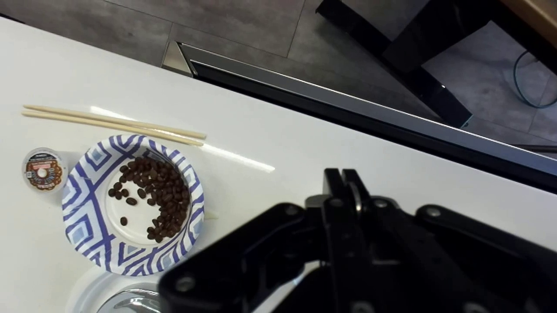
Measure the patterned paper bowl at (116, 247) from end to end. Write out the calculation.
True size ≈ 14.9 cm
Edge pixels: (68, 178), (198, 235)
Size in pixels = √((198 - 68)² + (235 - 178)²) = 142 px
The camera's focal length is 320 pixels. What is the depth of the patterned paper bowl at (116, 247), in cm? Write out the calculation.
Distance = focal length · true size / size in pixels = 320 · 14.9 / 142 = 33.6 cm
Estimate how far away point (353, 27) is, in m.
1.03
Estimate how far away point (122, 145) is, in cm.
33.5
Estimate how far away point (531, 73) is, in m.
1.10
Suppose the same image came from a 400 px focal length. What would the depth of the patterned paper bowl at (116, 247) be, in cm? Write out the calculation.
Distance = focal length · true size / size in pixels = 400 · 14.9 / 142 = 42.0 cm
